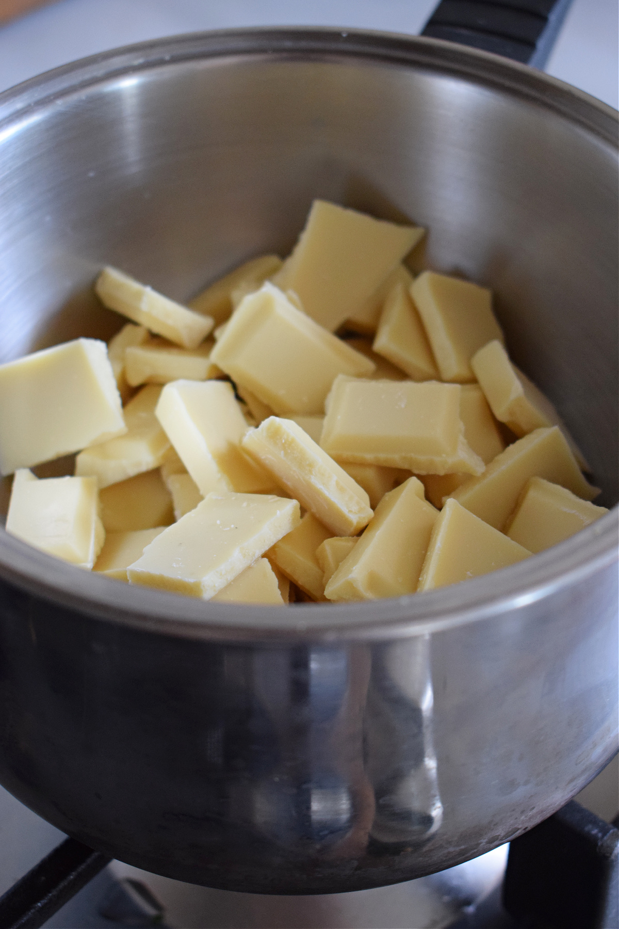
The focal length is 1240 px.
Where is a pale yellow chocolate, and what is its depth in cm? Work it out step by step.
Pixel: (214, 543)
Endpoints: (131, 582), (296, 502)
Span in the image = √((296 - 131)² + (582 - 502)²) = 183 px
Actual span ≈ 3.7 cm
Distance from the camera = focal length · actual span / span in the image = 1240 · 3.7 / 183 = 25.1 cm
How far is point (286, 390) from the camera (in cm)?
32.4
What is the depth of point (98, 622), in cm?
18.9
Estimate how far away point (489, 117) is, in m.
0.316
